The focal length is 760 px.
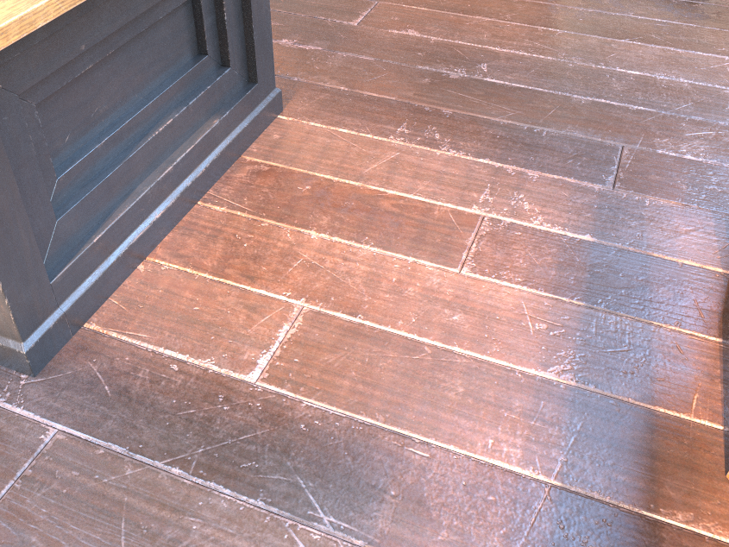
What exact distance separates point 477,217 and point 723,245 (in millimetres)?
817

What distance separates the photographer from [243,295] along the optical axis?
2.37 meters

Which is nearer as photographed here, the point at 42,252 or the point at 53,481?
the point at 53,481

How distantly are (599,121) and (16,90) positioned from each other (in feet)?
7.42

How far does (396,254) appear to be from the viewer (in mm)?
2522

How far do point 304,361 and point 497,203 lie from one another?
38.7 inches

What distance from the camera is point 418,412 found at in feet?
6.75

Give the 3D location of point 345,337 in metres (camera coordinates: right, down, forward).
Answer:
(-0.06, 0.19, 2.25)

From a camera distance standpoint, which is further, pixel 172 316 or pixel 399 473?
pixel 172 316

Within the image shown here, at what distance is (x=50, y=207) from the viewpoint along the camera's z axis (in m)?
2.07

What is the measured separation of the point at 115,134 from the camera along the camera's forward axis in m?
2.31

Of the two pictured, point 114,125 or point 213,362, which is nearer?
point 213,362

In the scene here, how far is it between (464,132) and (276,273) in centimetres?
110

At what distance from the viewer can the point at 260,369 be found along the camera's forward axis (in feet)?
7.08

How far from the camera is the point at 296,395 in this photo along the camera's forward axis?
2095 millimetres

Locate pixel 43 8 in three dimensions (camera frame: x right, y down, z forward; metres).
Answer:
(-0.70, -0.58, 1.62)

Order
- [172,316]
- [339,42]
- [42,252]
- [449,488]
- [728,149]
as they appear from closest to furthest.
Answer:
[449,488]
[42,252]
[172,316]
[728,149]
[339,42]

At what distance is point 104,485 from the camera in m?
1.89

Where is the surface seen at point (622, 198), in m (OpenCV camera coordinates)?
(0.93, -0.27, 2.76)

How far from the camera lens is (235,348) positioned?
221 centimetres

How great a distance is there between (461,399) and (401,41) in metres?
2.17

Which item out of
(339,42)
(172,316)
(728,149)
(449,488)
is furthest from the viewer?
(339,42)

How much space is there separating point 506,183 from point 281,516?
1511mm
